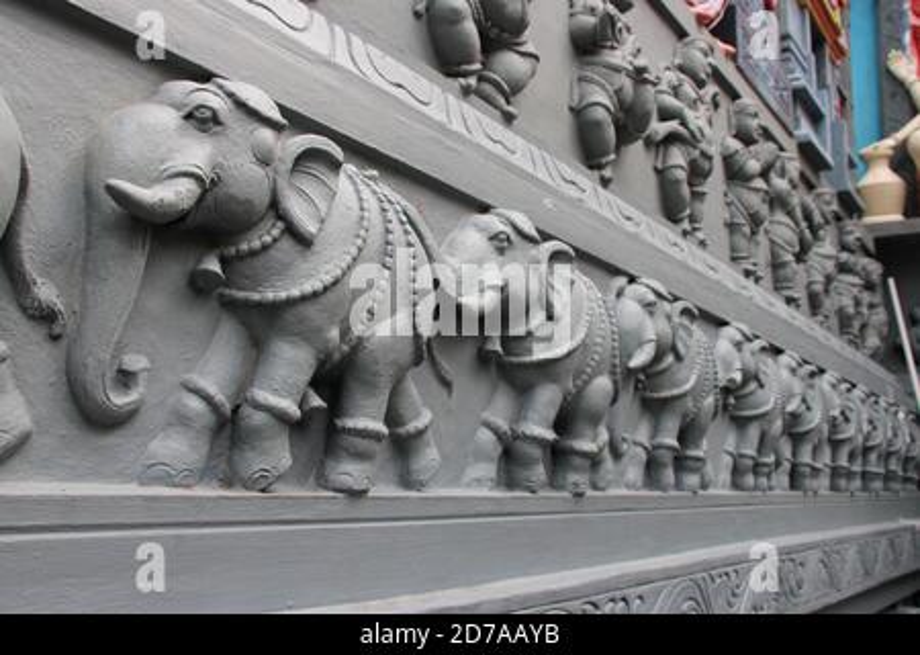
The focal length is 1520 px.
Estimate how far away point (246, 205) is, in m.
1.595
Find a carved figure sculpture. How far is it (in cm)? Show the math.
Pixel: (256, 289)
Endpoints: (146, 101), (371, 486)
Size in pixels = sqrt((371 - 146)**2 + (486 - 101)**2) = 446 px
Physical size ~ 48.0 cm
Depth = focal length * physical size / size in pixels = 1520 * 48.0 / 446 = 163.6 cm
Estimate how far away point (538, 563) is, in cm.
214.7
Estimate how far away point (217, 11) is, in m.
1.682
